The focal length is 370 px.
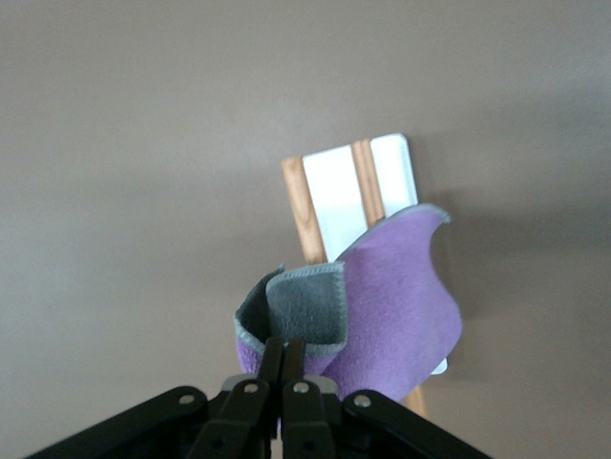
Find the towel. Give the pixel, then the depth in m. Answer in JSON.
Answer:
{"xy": [396, 297], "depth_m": 0.216}

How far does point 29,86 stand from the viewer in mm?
422

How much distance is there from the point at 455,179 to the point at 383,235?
0.14 meters

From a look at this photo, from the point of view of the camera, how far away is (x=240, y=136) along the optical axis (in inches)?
14.53

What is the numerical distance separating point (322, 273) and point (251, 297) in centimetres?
3.9

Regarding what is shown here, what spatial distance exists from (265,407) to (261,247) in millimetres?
288

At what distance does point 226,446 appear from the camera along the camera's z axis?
0.09 meters

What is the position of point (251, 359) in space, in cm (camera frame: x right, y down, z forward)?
(-2.6, 5.6, 16.5)

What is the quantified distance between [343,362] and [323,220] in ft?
0.60

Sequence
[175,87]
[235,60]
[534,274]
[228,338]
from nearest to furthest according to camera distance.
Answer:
1. [534,274]
2. [235,60]
3. [175,87]
4. [228,338]

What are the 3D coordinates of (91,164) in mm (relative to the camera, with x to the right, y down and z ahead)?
(-251, -79, 425)

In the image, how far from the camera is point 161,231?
0.42 m

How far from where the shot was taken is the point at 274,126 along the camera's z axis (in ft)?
1.17

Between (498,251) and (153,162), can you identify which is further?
(153,162)

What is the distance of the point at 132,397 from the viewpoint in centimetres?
49.6

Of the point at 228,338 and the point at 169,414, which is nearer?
the point at 169,414

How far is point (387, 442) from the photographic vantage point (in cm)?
9.6

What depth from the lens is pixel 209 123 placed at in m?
0.38
